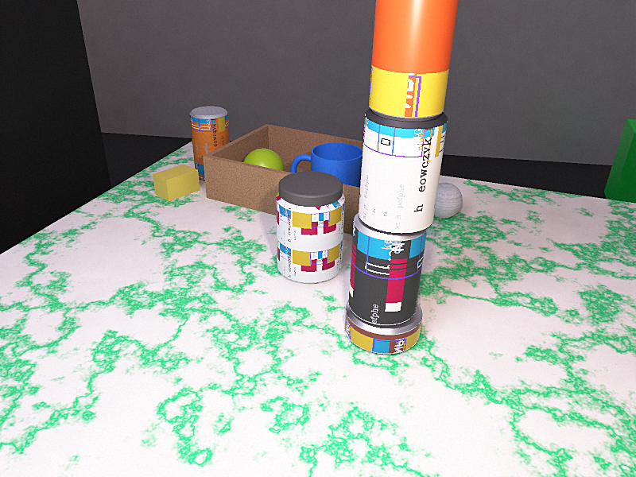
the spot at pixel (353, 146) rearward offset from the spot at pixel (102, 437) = 385 millimetres
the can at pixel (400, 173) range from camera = 469 millimetres
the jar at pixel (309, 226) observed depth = 639 millimetres
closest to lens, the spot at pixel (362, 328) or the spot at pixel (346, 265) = the spot at pixel (362, 328)
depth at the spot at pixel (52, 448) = 459 millimetres
